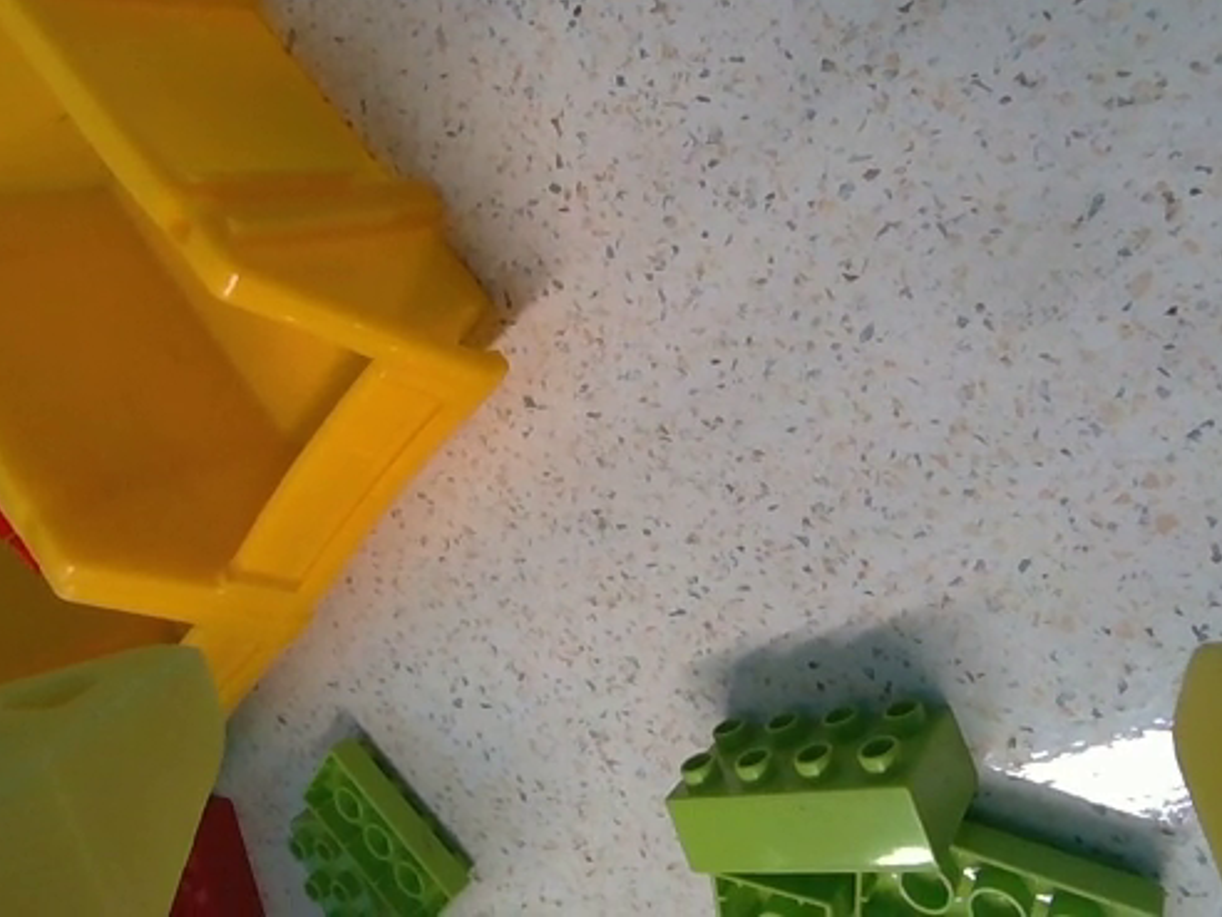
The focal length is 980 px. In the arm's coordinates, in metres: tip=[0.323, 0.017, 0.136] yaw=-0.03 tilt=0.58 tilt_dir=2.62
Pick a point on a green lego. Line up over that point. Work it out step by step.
Green lego: at (855, 791)
Going straight down, the gripper lands at: (999, 391)
Offset right in the picture ~ -0.018 m
Offset up in the picture ~ -0.082 m
Picture right, in the arm's axes = (cos(yaw), sin(yaw)) = (cos(-0.03), sin(-0.03)) = (1.000, -0.030)
Picture up, in the arm's axes = (-sin(yaw), cos(yaw)) = (0.030, 1.000)
Move = offset right * picture right + offset up * picture up = -0.018 * (1.000, -0.030) + (-0.082) * (0.030, 1.000) = (-0.020, -0.081) m
Target = tip + move = (0.323, 0.017) + (-0.020, -0.081) = (0.303, -0.064) m
Length of the move = sqrt((-0.020)**2 + (-0.081)**2) = 0.083 m
Lined up already (within 0.02 m)? 0.083 >= 0.02, so no
